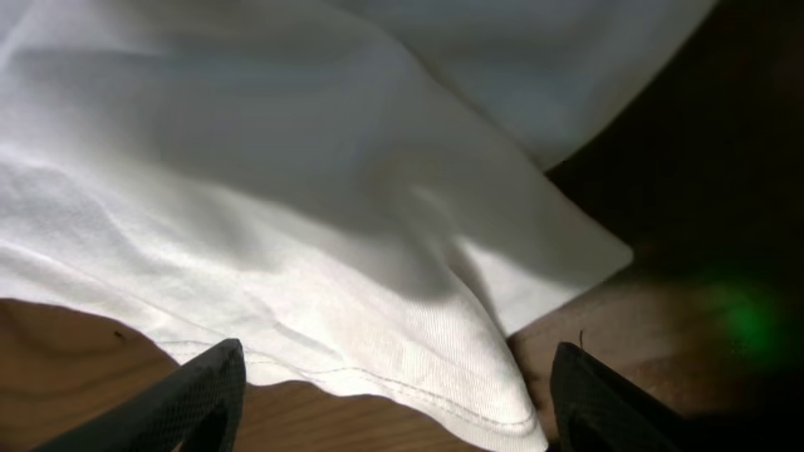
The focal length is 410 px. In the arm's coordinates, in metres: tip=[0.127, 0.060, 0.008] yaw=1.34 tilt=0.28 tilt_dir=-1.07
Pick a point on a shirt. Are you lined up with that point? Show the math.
Shirt: pixel (378, 252)
Where the gripper would land: (410, 322)
Error right in the image: about -0.009 m
Error up in the image: about 0.021 m
Image right, in the arm's axes = (cos(yaw), sin(yaw)) = (cos(1.34), sin(1.34)) = (0.229, 0.973)
Image up, in the arm's axes = (-sin(yaw), cos(yaw)) = (-0.973, 0.229)
Move = error right * image right + error up * image up = -0.009 * (0.229, 0.973) + 0.021 * (-0.973, 0.229) = (-0.022, -0.004) m
Target = tip + move = (0.127, 0.060) + (-0.022, -0.004) = (0.105, 0.056) m
Length of the move = sqrt((-0.022)^2 + (-0.004)^2) = 0.022 m
Lined up (within 0.02 m)? 0.022 >= 0.02, so no
